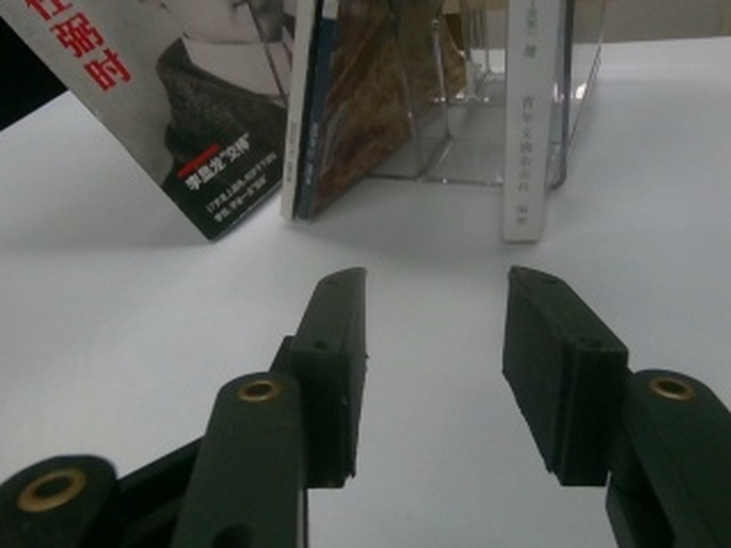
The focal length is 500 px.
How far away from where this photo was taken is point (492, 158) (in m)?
0.290

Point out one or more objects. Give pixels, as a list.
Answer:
- clear stand (503, 113)

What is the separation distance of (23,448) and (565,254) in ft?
0.821

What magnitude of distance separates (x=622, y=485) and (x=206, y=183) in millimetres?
269

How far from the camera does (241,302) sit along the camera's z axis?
0.831ft

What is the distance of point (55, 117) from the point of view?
0.529m

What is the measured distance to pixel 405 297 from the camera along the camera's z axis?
22.9 centimetres

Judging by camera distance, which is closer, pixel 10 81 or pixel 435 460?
pixel 435 460

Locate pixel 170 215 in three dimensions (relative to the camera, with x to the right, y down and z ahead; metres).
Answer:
(-0.127, -0.038, 0.333)

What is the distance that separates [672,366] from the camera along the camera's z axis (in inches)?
6.78

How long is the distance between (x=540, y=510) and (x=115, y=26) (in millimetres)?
297

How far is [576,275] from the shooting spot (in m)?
0.214

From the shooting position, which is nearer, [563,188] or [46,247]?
[563,188]

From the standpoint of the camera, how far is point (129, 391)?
0.226 meters

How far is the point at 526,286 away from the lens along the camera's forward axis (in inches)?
3.59

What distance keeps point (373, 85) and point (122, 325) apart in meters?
0.192

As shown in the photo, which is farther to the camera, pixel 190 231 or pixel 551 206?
pixel 190 231

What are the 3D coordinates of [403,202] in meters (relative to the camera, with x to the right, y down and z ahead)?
(0.022, -0.041, 0.284)
